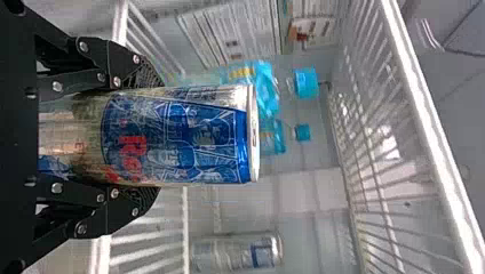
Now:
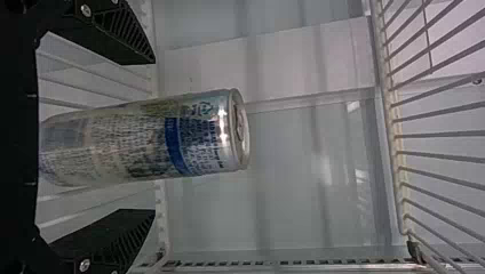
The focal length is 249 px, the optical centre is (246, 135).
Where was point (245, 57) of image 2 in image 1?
[272, 187]
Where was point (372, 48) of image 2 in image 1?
[344, 186]
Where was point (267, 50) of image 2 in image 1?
[284, 183]
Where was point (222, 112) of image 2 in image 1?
[273, 241]
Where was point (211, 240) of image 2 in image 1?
out of view
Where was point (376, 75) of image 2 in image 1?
[348, 203]
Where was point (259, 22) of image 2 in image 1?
[279, 164]
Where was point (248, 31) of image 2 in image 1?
[273, 169]
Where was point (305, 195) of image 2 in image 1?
out of view
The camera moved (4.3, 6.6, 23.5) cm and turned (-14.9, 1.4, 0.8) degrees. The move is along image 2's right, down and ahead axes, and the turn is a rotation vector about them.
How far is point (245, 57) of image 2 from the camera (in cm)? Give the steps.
Same point in image 1: (272, 187)
Lens distortion: small
Corrected for the turn = (272, 187) rotated by (14.9, -1.4, -0.8) degrees = (266, 121)
Disparity in y = 121 - 57 = 64 px
Pixels from centre = 121 - 135 = -14 px
Depth = (focal length * move down - pixels from centre * move ahead) / disparity = (249 * 6.6 - (-14) * 23.5) / 64 = (1643.4 - (-329)) / 64 = 1972.4 / 64 = 30.8 cm
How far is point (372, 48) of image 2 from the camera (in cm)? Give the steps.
Same point in image 1: (344, 186)
Lens distortion: small
Corrected for the turn = (344, 186) rotated by (14.9, -1.4, -0.8) degrees = (336, 119)
Disparity in y = 119 - 48 = 71 px
Pixels from centre = 119 - 135 = -16 px
Depth = (focal length * move down - pixels from centre * move ahead) / disparity = (249 * 6.6 - (-16) * 23.5) / 71 = (1643.4 - (-376)) / 71 = 2019.4 / 71 = 28.4 cm
